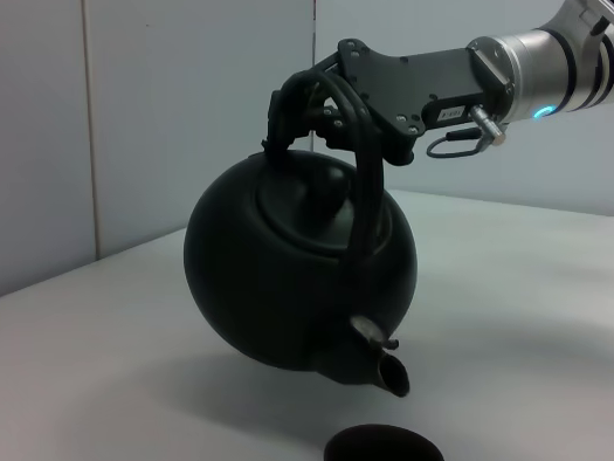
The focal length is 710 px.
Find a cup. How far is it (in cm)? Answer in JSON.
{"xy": [383, 460], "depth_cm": 30.8}
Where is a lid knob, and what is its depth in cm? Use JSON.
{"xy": [325, 184], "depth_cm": 33.9}
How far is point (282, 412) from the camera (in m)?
0.392
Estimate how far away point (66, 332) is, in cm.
49.6
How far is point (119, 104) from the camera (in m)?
0.643
